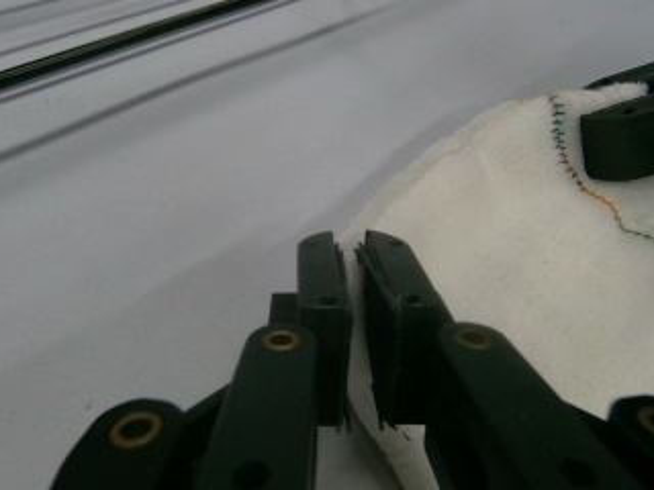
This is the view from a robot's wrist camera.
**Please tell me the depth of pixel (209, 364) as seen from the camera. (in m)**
The camera is 0.107 m from pixel (209, 364).

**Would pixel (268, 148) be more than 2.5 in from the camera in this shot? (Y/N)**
Y

